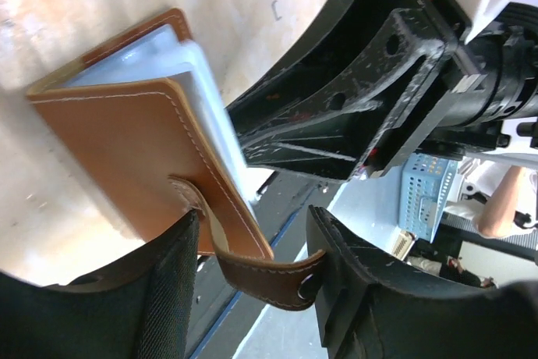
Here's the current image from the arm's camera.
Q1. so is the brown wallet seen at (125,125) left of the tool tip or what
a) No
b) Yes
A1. b

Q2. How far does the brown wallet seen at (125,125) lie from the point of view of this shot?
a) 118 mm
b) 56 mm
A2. a

